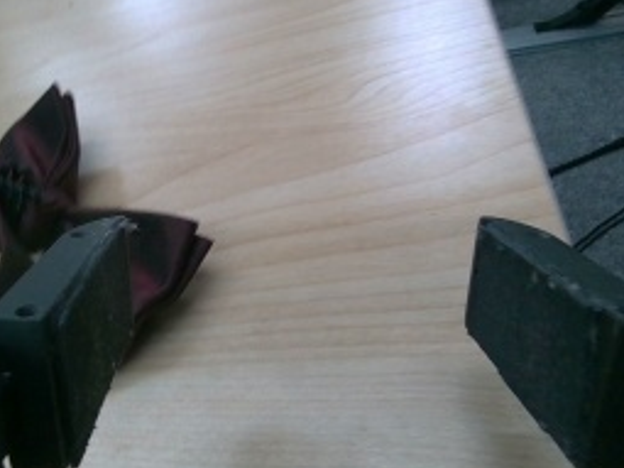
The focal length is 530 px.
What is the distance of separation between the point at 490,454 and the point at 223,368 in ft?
0.21

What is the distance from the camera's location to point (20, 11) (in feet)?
1.12

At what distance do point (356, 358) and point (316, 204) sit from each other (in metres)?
0.05

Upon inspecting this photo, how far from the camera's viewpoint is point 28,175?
0.584 ft

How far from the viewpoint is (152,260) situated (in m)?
0.14

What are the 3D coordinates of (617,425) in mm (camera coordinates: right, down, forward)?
(40, 25, 74)

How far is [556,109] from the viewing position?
3.655 feet

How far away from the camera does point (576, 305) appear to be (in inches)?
2.96

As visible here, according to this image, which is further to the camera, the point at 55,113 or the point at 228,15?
the point at 228,15

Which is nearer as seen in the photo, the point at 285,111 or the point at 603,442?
the point at 603,442

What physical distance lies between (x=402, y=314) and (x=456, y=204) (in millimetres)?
38

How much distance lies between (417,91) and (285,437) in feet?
0.40

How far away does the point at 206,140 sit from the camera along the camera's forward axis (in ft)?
0.64

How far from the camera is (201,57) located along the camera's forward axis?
23.7 cm

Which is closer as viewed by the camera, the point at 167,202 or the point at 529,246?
the point at 529,246

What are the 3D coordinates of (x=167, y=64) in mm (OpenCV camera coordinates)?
(-67, -79, 240)

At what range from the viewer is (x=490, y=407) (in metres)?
0.12

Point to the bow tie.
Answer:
(35, 172)
